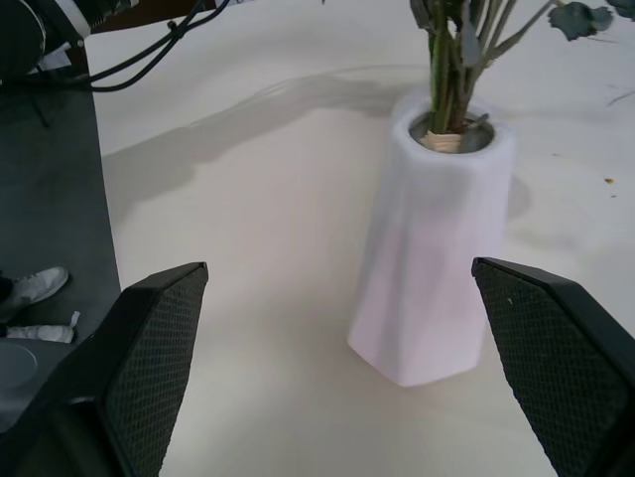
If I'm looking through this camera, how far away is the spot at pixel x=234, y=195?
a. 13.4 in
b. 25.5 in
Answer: a
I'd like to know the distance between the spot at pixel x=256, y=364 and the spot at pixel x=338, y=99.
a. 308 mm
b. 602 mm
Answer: a
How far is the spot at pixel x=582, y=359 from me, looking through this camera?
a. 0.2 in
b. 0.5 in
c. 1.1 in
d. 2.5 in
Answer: d
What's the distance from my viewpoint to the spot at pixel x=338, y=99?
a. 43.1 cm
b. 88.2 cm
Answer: a
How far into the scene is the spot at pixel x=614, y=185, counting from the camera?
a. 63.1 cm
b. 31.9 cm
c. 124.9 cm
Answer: b
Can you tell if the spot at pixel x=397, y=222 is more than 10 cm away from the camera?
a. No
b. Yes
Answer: b
